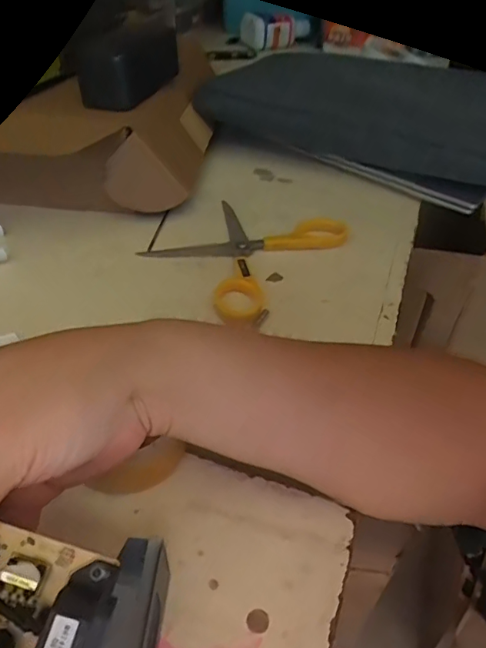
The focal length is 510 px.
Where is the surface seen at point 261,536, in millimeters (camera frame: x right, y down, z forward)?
(9, 111, 265)

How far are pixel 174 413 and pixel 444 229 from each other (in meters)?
0.622

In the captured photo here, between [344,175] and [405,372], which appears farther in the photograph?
[344,175]

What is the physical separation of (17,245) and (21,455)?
1.022 ft

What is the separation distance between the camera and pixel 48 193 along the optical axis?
19.00 inches

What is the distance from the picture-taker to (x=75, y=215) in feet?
1.572

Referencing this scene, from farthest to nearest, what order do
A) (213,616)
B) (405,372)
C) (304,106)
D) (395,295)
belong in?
(304,106) → (395,295) → (405,372) → (213,616)

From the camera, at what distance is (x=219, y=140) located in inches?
24.01

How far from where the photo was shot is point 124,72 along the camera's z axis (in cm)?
45.2

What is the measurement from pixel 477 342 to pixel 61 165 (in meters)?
0.988

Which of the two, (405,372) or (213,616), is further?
(405,372)

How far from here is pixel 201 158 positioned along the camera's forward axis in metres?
0.540

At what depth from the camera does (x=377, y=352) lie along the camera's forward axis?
0.923ft

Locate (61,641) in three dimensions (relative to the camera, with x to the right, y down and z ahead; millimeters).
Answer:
(-62, 108, 172)

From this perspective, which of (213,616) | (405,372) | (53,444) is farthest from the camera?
(405,372)

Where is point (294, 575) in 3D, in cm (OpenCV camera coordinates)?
(2.6, 12.5, 25.2)

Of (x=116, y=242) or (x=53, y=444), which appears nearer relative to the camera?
(x=53, y=444)

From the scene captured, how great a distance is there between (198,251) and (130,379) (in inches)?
10.23

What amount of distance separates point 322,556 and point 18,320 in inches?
11.67

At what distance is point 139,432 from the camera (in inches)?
8.91

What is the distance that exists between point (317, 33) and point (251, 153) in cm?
34.6

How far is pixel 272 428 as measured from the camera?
24.1 cm

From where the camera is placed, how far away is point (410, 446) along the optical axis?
0.853 ft
